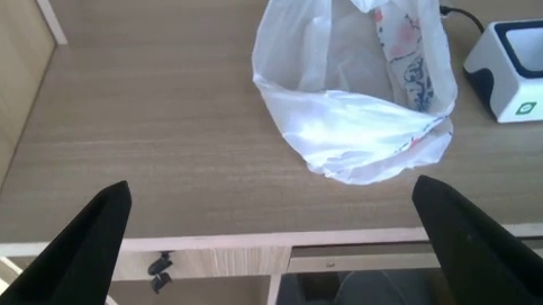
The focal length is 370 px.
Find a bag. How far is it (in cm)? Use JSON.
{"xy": [354, 81], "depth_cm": 48.9}
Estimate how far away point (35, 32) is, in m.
0.488
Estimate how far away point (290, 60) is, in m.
0.477
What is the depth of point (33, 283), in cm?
8.5
